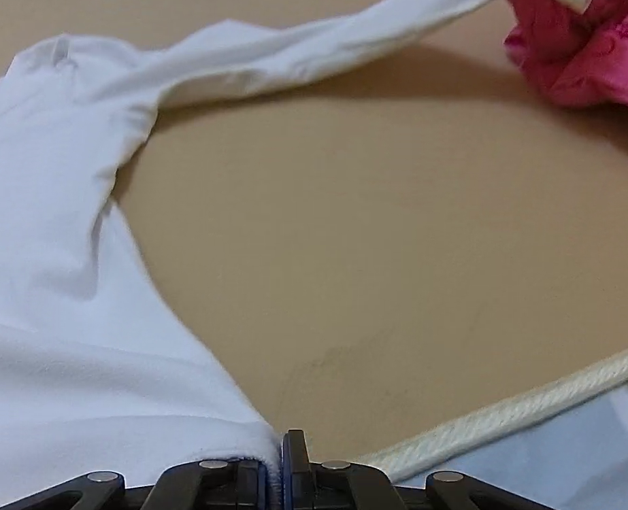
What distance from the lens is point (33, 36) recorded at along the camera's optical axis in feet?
1.86

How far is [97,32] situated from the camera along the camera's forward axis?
0.54 metres

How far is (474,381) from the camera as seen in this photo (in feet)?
0.80

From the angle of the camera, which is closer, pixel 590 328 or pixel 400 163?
pixel 590 328

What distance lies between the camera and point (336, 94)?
419mm

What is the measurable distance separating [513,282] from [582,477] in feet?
0.40

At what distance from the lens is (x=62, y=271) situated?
10.88 inches

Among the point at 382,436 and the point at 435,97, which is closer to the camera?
the point at 382,436

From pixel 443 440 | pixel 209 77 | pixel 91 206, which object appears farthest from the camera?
pixel 209 77

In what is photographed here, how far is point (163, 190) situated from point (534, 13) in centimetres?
36.6

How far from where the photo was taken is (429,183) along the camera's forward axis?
34.3cm

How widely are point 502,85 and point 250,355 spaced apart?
35.9cm

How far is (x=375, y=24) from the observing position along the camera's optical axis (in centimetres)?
41.1

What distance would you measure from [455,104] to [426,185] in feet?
0.39

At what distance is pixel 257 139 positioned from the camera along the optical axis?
1.232ft

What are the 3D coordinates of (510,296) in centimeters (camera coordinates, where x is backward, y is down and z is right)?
(-28.1, 2.1, 11.5)

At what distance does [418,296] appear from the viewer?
0.28 m

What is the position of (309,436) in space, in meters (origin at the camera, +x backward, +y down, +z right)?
(-0.225, 0.084, -0.001)

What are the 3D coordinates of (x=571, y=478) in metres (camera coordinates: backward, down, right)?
(-0.205, 0.103, 0.127)

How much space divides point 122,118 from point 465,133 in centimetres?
27.0

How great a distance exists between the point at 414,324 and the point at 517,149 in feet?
0.65

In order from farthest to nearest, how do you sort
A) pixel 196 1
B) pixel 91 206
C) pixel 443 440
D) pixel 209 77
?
1. pixel 196 1
2. pixel 209 77
3. pixel 91 206
4. pixel 443 440

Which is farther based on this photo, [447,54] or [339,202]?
[447,54]
